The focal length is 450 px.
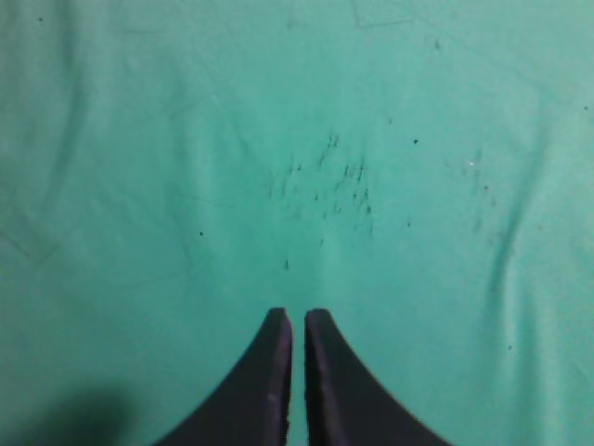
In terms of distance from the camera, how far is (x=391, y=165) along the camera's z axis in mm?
241

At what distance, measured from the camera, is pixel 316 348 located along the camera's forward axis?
3.65 inches

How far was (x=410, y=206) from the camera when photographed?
0.786 ft

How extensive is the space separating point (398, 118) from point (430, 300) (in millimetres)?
97

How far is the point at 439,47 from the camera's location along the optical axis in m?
0.247

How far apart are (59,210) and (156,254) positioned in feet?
0.176

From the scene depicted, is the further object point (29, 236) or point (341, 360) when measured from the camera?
point (29, 236)

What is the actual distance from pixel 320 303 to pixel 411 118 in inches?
4.28

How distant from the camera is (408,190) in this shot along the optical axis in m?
0.240

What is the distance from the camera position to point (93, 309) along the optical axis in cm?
23.0

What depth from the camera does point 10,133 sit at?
0.237 metres

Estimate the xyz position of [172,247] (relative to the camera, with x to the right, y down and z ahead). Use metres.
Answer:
(-0.065, 0.021, 0.234)

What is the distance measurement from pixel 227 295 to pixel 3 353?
113mm

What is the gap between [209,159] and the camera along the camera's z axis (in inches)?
9.40

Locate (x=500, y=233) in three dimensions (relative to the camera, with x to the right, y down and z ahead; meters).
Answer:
(0.105, 0.014, 0.239)

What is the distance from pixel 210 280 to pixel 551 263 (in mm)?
177

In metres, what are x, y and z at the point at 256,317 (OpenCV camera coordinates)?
(-0.022, 0.056, 0.232)

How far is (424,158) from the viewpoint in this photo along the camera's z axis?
0.242 m

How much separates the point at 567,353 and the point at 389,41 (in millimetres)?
187

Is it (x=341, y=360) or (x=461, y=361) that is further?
(x=461, y=361)
